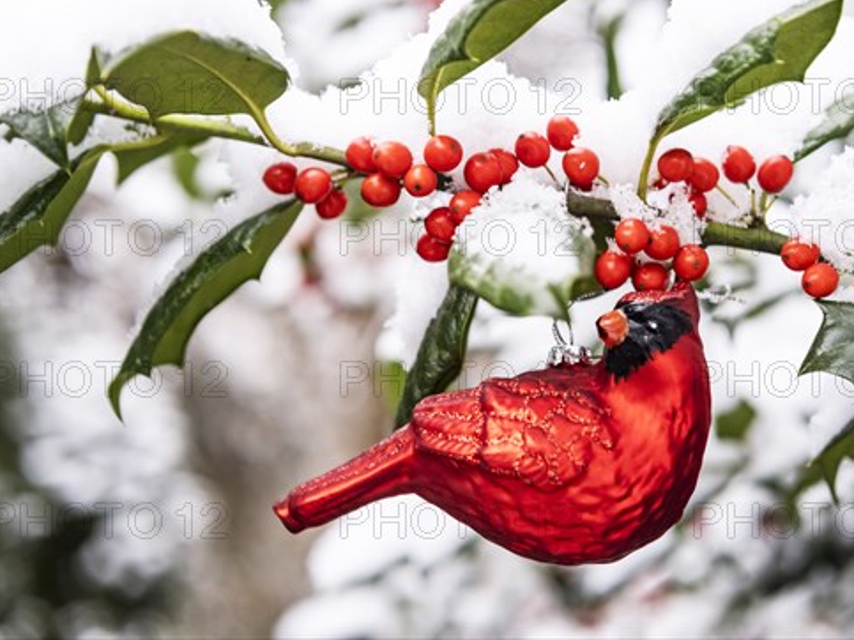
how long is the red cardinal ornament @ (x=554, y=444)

9.8 centimetres

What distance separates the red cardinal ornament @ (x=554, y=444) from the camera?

39.8 centimetres

